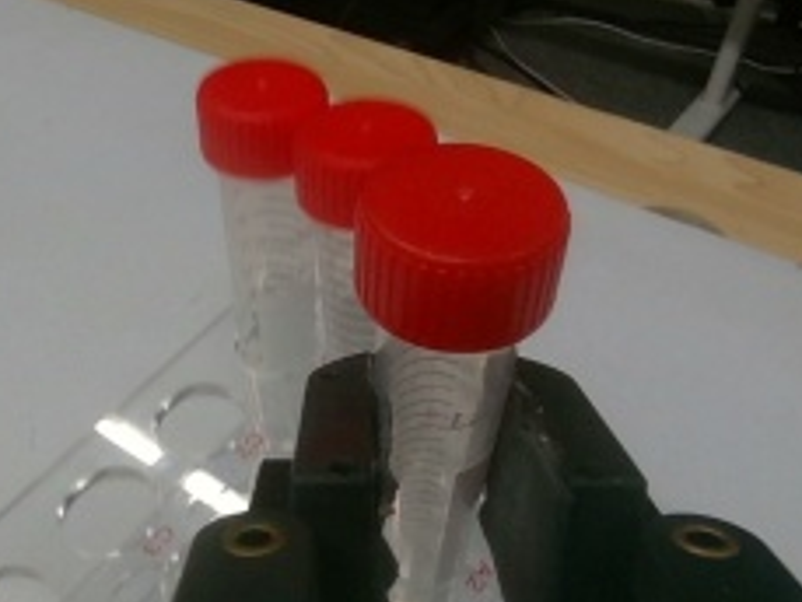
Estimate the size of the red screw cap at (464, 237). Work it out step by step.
Real size ≈ 1.8 cm
Edge pixels: (464, 145), (464, 351)
Size in pixels = 351 - 145 = 206 px
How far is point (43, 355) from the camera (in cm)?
25.3
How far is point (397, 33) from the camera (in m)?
1.513
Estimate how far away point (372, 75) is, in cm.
41.7
